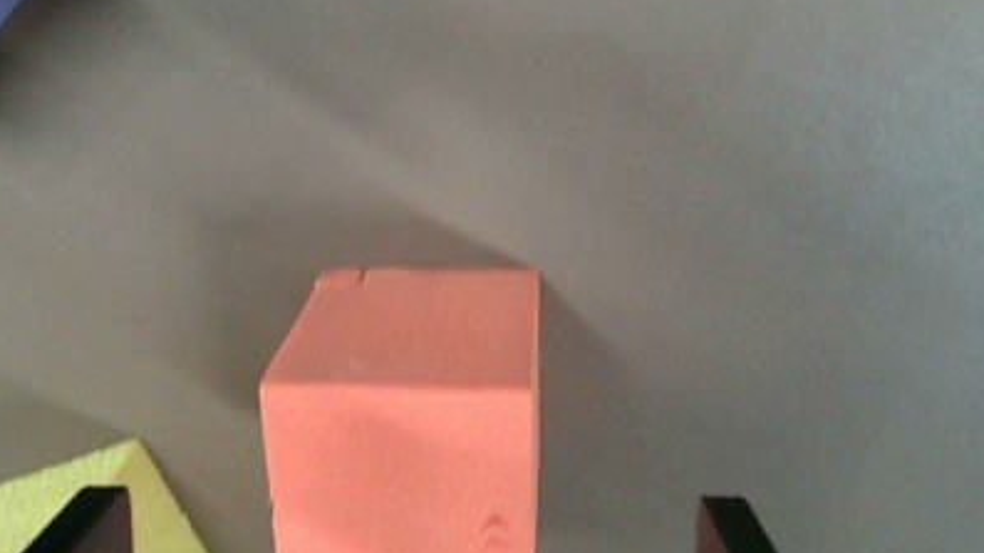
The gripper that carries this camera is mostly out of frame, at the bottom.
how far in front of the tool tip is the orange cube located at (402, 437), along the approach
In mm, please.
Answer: Roughly 45 millimetres ahead of the tips.
